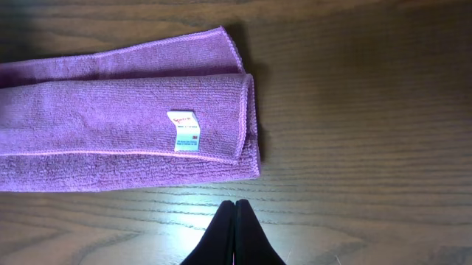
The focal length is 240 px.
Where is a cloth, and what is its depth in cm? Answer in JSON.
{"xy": [87, 128], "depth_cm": 20.9}
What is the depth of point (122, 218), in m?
0.23
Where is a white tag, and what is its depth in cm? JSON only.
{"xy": [182, 118], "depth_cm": 18.3}
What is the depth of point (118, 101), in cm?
19.0
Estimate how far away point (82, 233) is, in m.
0.24
